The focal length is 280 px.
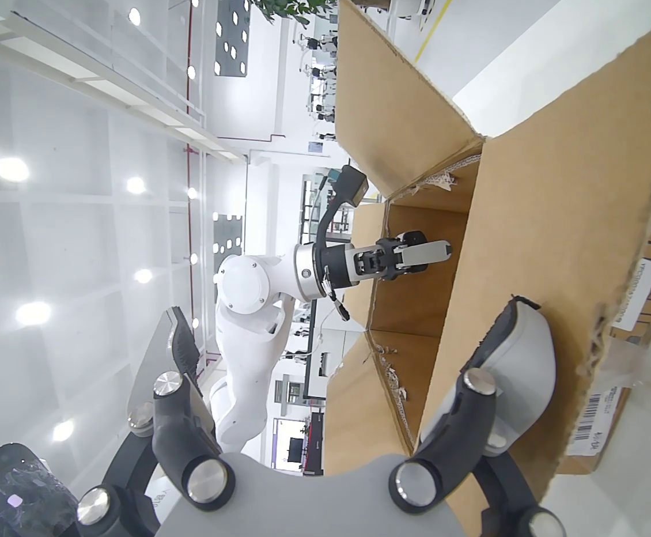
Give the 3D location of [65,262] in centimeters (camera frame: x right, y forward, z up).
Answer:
(-326.6, 333.9, 5.9)

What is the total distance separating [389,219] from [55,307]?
4443 mm

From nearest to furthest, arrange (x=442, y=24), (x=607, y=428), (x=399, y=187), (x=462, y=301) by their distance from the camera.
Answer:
(x=462, y=301) → (x=607, y=428) → (x=399, y=187) → (x=442, y=24)

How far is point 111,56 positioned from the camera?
11.506 ft

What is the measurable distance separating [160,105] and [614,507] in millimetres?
5335

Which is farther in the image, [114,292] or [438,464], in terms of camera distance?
[114,292]

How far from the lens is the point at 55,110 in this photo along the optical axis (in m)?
3.080

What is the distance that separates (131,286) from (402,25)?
204.42 inches

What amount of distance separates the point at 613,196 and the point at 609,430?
260 millimetres

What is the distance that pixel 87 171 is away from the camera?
3544 mm

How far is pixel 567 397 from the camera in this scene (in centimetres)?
8.4

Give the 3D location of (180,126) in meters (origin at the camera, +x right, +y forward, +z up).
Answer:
(-2.397, 4.550, 2.301)

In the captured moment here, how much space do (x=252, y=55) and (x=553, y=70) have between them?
6.178 meters

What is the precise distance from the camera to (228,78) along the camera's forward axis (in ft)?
17.112

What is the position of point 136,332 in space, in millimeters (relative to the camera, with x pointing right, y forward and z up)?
(-3101, 4448, -1091)

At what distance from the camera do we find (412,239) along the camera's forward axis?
35.7 cm

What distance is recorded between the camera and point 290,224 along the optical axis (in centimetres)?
582.6

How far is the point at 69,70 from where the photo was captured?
2.995 meters

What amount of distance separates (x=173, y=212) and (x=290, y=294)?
5.569 metres

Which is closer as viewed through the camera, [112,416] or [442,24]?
[442,24]

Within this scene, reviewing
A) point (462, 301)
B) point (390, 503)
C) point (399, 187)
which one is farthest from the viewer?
point (399, 187)

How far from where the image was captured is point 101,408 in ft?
12.685

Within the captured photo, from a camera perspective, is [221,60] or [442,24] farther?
[221,60]
